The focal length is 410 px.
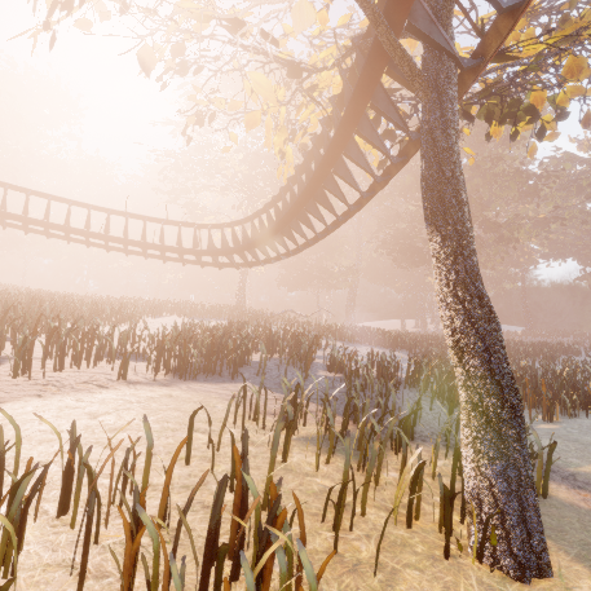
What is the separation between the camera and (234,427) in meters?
7.91

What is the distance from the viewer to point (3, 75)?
5122 centimetres

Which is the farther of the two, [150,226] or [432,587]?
[150,226]

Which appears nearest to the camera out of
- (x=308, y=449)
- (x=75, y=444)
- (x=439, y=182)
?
(x=75, y=444)

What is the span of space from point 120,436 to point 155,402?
6.15 feet

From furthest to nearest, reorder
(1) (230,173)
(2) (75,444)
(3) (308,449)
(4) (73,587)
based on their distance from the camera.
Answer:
(1) (230,173)
(3) (308,449)
(2) (75,444)
(4) (73,587)

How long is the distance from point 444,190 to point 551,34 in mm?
9806

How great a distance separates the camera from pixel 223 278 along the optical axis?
67022mm

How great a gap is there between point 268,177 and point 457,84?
31.4m

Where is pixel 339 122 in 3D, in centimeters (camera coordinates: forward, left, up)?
(825, -91, 354)

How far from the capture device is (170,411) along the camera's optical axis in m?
8.36

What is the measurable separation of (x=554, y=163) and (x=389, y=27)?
73.6m

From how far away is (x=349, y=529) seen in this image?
500cm

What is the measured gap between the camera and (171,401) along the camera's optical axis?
29.5 feet

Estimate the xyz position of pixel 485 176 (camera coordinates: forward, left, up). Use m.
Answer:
(44.69, -21.12, 13.27)

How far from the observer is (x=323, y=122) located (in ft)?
33.1

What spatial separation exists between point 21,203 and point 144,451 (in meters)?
60.9

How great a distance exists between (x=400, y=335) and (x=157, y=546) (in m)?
30.8

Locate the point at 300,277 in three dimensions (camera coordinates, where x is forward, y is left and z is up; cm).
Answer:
(4870, -70, 226)

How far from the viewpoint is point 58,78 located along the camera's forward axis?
2942 inches

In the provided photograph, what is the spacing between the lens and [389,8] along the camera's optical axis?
5327 millimetres

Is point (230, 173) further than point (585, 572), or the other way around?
point (230, 173)
